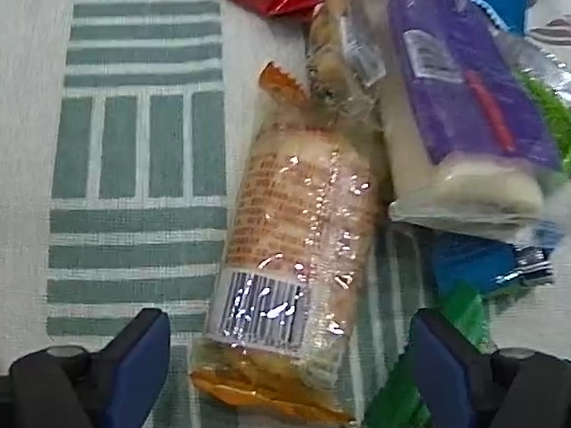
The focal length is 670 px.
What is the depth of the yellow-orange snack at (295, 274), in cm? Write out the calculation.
Physical size ~ 8.3 cm
Opposite edges: (267, 408), (330, 112)
Size in pixels = sqrt((330 - 267)**2 + (408 - 112)**2) = 303 px
Depth = focal length * physical size / size in pixels = 670 * 8.3 / 303 = 18.4 cm
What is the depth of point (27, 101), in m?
0.20
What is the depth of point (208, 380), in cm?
15.9
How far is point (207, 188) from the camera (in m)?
0.20
